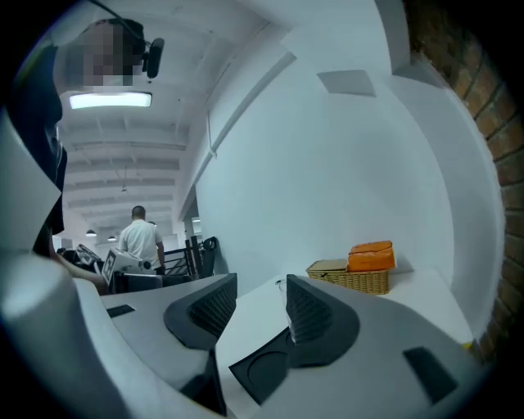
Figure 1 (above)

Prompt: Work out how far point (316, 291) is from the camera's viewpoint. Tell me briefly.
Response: Looks like 0.073 m.

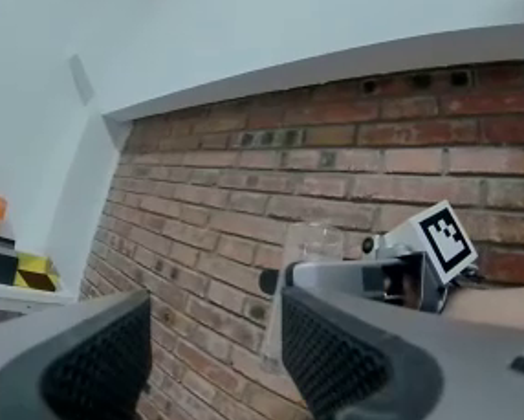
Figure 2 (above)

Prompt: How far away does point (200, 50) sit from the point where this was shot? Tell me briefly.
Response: About 0.718 m.

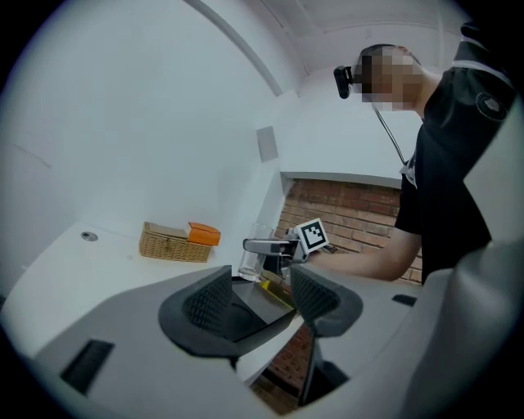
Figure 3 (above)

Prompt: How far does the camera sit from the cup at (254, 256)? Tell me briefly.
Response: 0.277 m.

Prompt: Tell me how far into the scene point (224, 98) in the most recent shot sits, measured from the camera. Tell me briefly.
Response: Maybe 0.547 m.

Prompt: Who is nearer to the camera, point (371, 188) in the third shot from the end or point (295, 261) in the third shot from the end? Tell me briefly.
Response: Point (371, 188) in the third shot from the end is in front.

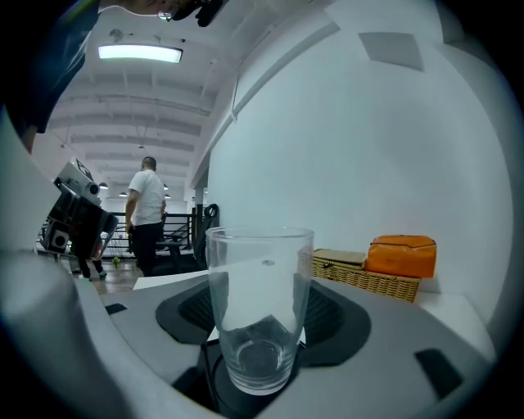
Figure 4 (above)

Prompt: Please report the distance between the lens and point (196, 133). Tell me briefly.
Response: About 3.034 m from the camera.

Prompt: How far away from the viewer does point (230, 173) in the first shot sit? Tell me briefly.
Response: Somewhere near 1.088 m.

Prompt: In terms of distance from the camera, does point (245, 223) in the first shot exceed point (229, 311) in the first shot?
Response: Yes

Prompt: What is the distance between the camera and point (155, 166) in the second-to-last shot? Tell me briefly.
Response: That's 0.412 m.

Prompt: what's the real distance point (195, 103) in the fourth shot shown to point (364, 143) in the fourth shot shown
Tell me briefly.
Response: ~3.089 m

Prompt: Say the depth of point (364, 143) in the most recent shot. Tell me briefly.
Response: 0.310 m from the camera.

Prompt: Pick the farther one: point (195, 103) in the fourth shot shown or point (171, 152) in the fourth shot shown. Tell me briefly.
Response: The more distant is point (171, 152) in the fourth shot shown.

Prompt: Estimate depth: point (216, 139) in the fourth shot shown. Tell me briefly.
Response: 1.600 m.

